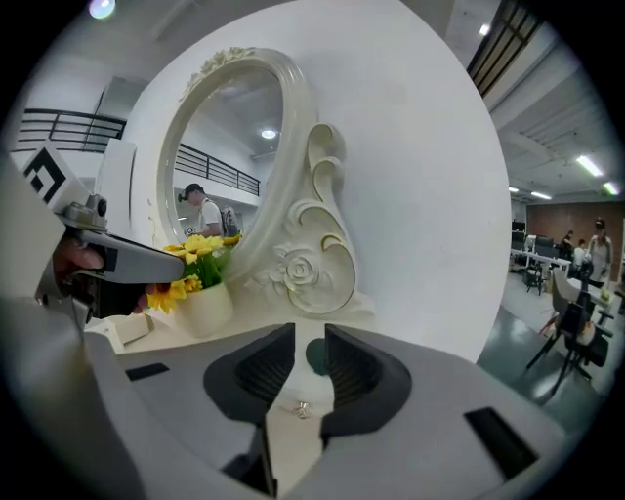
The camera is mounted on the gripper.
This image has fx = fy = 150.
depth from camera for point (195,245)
21.2 centimeters
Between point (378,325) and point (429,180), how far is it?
25.3 centimeters
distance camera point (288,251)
23.1 centimeters
